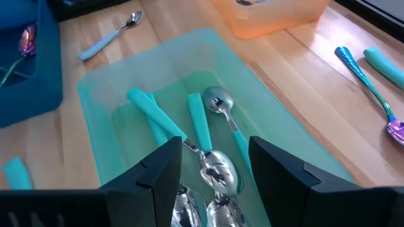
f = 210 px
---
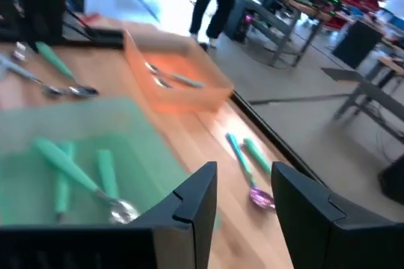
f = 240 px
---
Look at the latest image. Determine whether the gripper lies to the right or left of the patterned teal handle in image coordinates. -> Right.
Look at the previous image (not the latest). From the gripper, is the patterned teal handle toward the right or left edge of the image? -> Right.
